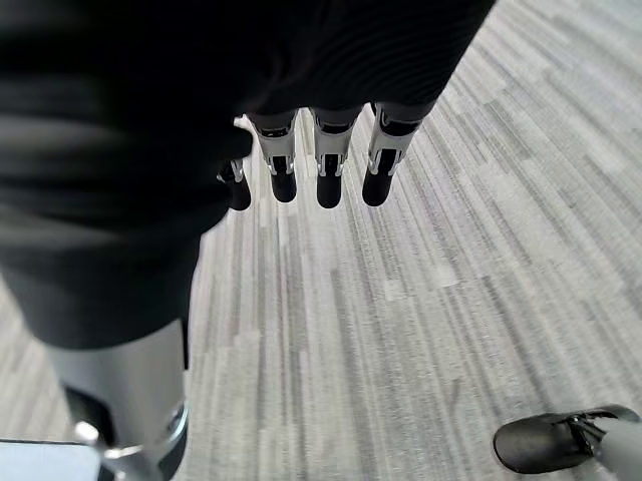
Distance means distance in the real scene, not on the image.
The segment joining the spot at (263,120) and the spot at (439,141) has a length of 75.5 cm.
The segment joining the spot at (375,155) and the spot at (503,254) has a length of 55.0 cm.
The segment joining the spot at (373,445) and the spot at (413,350) has a length of 17.3 cm.
The distance from the camera to the spot at (373,445) is 53.0 cm.
When the spot at (503,254) and the spot at (235,350) are compared by distance to the camera, the closer is the spot at (503,254).
The spot at (263,120) sits 12.0 cm from the camera.
The depth of the spot at (413,350) is 57.0 cm.
The image puts the spot at (439,141) at a depth of 75.8 cm.
